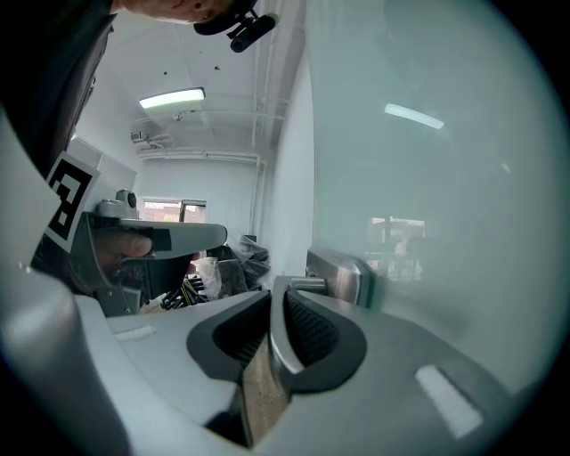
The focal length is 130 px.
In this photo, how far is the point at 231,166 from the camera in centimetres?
323.5

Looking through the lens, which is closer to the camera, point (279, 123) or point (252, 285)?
point (252, 285)

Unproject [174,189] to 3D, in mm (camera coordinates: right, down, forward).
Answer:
(-2931, -996, 2987)

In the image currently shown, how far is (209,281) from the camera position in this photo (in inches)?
48.65

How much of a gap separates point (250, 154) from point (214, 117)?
53.18 inches

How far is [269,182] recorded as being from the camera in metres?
3.342

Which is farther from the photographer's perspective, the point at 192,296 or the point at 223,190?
the point at 223,190

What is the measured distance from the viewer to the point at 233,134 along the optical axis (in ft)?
10.170

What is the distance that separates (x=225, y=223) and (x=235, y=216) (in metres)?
0.301

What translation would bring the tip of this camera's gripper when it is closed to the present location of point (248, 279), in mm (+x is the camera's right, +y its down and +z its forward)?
(-367, 514, 1256)

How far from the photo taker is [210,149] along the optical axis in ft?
9.350

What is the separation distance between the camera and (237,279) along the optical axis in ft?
4.296

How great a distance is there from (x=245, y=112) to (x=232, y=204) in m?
2.045

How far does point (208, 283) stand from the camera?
48.67 inches

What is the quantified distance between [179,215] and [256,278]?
10.374 ft

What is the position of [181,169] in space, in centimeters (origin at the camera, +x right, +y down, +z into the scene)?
(-277.0, -154.2, 300.4)

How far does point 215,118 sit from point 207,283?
3590 mm

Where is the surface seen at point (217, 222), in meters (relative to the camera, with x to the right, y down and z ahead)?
(-1.618, -0.099, 3.152)

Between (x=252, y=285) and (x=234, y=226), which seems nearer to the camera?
(x=252, y=285)

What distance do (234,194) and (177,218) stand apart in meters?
1.758

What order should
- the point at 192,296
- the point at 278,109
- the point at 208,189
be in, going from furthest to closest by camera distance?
1. the point at 208,189
2. the point at 278,109
3. the point at 192,296

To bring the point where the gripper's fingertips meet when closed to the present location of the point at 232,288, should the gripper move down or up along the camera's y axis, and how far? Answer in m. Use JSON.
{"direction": "down", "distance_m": 0.604}

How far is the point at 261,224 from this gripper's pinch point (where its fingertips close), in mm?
3193

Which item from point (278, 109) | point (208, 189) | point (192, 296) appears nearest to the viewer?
point (192, 296)

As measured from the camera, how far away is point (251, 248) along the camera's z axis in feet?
3.864

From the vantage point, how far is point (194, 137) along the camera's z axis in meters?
2.923
